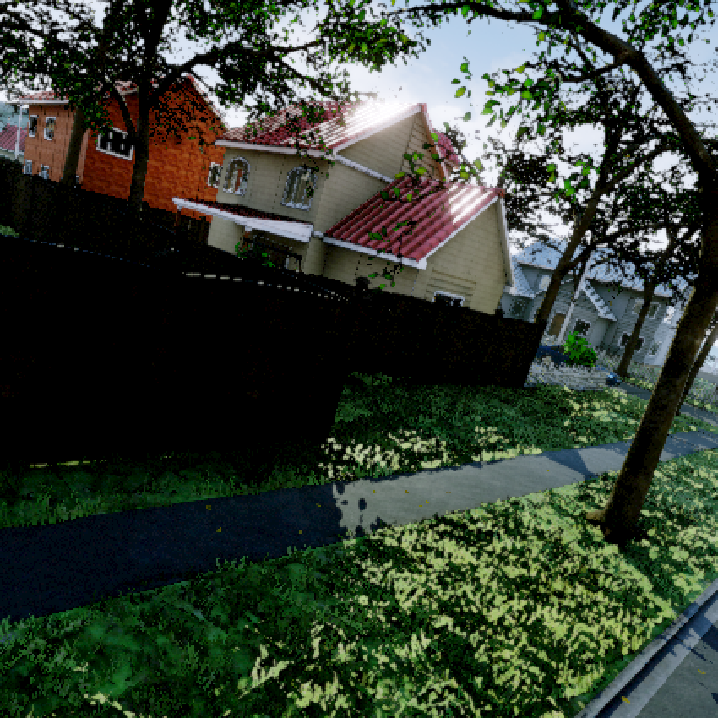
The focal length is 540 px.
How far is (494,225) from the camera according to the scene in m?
22.1

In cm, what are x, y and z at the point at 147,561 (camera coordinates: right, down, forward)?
(-199, 191, 485)

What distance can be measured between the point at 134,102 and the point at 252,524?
32.0m

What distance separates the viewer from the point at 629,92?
19.1 metres

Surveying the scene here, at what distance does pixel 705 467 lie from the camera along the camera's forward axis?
1614 centimetres

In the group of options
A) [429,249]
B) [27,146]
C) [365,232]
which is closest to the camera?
[429,249]

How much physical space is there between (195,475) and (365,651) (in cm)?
317

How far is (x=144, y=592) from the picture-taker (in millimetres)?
4467

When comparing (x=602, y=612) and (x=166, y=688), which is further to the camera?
(x=602, y=612)

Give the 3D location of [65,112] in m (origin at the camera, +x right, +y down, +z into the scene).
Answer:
(-17.87, -14.82, 32.83)

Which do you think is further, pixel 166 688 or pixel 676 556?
pixel 676 556

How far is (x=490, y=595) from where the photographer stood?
606 cm

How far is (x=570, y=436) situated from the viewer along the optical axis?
1435cm

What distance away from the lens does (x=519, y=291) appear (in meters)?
52.9

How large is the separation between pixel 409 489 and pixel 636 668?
3619 millimetres

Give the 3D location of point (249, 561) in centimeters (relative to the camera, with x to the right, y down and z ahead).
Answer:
(-113, 207, 531)

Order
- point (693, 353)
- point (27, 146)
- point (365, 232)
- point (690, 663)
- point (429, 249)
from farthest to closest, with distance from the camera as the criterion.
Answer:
1. point (27, 146)
2. point (365, 232)
3. point (429, 249)
4. point (693, 353)
5. point (690, 663)

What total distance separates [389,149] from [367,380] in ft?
46.8

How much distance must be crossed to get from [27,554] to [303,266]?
19.0 meters

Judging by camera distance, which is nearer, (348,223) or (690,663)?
(690,663)

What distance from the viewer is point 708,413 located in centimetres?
3121

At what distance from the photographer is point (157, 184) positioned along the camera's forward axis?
33280mm

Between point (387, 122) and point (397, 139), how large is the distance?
47.6 inches
